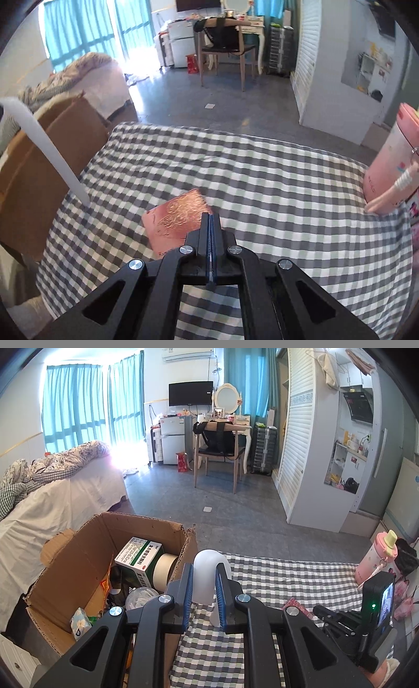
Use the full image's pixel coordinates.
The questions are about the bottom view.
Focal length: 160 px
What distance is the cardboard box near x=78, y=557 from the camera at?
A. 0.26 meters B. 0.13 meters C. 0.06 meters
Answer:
A. 0.26 meters
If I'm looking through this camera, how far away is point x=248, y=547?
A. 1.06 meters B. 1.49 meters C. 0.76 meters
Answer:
A. 1.06 meters
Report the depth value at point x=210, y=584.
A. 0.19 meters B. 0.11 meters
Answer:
B. 0.11 meters
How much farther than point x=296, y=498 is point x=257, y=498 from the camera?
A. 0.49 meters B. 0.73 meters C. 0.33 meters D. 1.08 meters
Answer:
A. 0.49 meters
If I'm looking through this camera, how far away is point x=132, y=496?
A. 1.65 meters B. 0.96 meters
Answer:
A. 1.65 meters
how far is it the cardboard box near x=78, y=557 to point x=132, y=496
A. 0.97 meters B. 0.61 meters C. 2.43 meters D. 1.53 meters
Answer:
D. 1.53 meters
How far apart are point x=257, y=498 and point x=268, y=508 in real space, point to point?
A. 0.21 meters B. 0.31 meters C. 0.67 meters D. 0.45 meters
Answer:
A. 0.21 meters
